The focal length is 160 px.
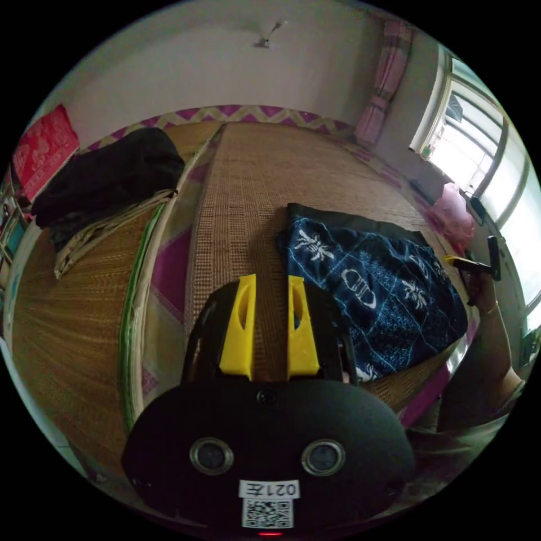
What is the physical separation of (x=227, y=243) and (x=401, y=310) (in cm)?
44.0

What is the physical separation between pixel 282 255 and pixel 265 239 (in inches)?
2.35

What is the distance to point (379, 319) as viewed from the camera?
27.9 centimetres

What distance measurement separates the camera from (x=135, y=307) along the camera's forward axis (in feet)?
0.768

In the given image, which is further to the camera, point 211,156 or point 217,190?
point 211,156

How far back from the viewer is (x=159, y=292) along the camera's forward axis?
279mm

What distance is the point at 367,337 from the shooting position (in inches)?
10.42

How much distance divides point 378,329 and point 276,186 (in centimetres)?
52.4

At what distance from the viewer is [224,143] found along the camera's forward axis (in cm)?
71.8

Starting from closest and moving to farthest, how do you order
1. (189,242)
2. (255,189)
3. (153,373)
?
(153,373)
(189,242)
(255,189)

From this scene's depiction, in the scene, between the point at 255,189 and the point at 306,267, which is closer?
the point at 306,267

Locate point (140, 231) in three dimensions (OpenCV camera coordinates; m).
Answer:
(-0.339, -0.113, 0.308)

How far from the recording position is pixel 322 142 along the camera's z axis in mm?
1039

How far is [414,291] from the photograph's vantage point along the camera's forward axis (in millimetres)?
329

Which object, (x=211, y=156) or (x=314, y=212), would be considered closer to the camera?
(x=314, y=212)

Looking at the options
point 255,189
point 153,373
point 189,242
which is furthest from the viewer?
point 255,189

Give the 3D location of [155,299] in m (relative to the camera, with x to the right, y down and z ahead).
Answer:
(-0.244, 0.047, 0.271)

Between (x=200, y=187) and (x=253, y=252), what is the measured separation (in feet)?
1.132

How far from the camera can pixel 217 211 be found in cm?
39.2

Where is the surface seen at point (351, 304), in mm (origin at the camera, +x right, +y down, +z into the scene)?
(158, 57, 297)

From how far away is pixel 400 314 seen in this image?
11.68 inches

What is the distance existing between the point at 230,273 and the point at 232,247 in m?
0.067
